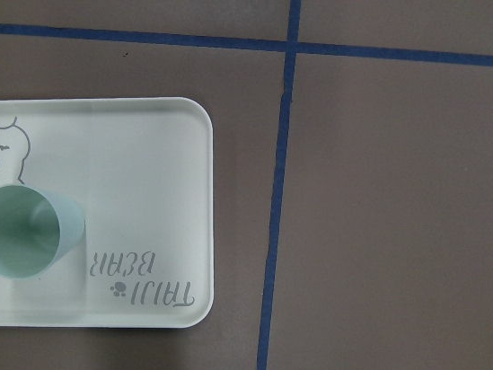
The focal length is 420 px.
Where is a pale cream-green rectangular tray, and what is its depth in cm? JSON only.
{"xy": [151, 180], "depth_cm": 40.6}
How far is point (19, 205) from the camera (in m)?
0.388
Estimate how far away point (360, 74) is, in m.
0.394
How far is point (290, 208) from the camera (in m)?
0.403
